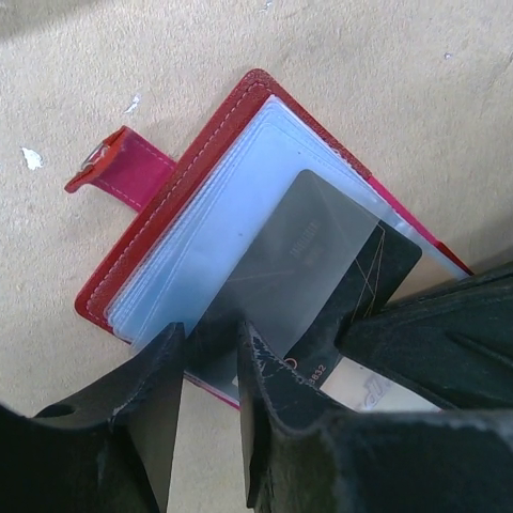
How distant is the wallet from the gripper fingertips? 4.1 cm.
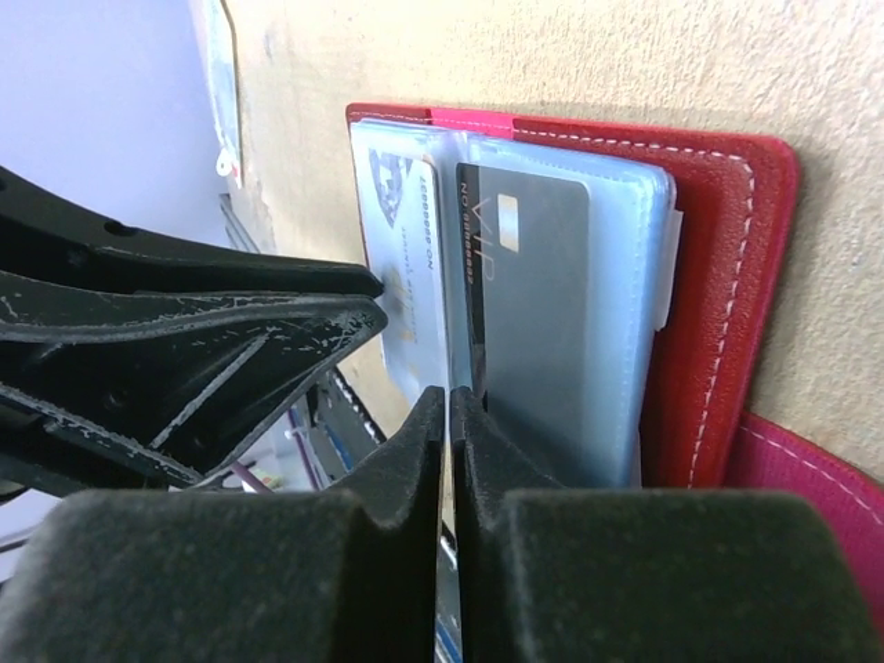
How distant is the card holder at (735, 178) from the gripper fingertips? 9.5 cm.
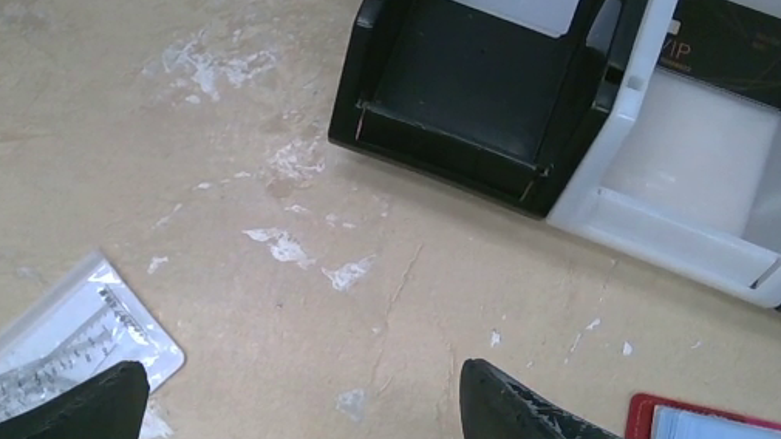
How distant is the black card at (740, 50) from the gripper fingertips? 34.0 cm.
